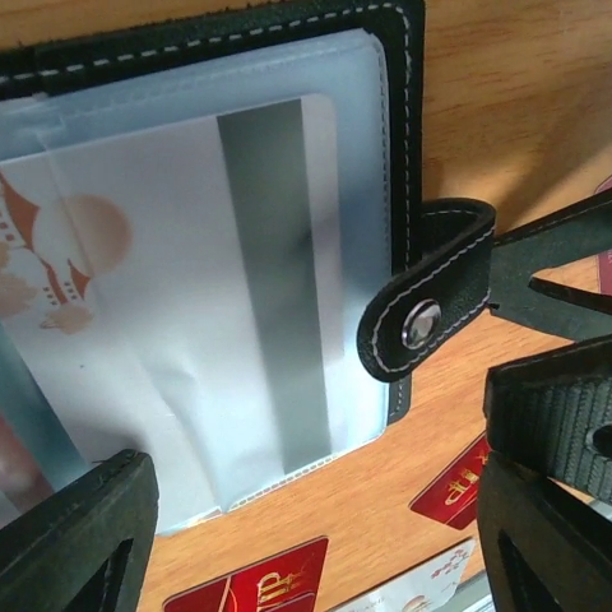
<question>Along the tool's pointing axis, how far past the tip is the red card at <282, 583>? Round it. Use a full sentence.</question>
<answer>Along where the gripper points, the separation between its tips and the red card at <282, 583> is 0.04 m.</answer>
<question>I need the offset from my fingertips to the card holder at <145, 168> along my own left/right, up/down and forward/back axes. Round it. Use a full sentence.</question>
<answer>In gripper coordinates, the offset from the fingertips to the card holder is 0.02 m to the left, 0.06 m up and 0.00 m back.</answer>
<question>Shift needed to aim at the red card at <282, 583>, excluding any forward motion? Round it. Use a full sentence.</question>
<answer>Centering the claw on the red card at <282, 583> means moving it 0.01 m to the left and 0.08 m down.</answer>
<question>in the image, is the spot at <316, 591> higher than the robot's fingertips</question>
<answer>No.</answer>
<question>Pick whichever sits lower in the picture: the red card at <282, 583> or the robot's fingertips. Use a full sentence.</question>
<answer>The red card at <282, 583> is lower in the picture.</answer>
